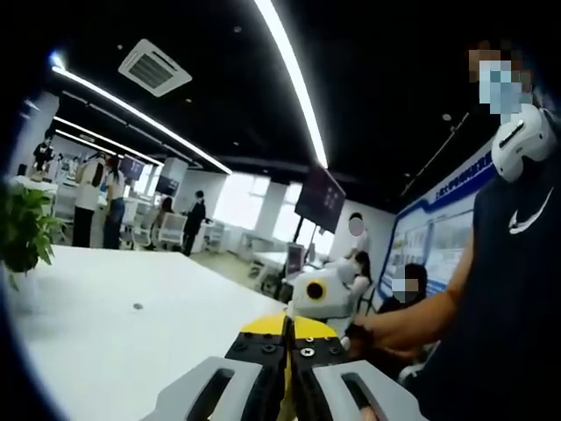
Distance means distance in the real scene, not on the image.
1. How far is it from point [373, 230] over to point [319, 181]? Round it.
350 centimeters.
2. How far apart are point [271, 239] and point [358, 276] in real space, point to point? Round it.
313 centimeters.
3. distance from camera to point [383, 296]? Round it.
286 centimeters.
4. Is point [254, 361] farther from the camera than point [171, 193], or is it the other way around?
Point [171, 193].
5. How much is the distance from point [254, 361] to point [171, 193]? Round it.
393 centimeters.
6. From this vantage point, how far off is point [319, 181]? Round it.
108 centimeters.
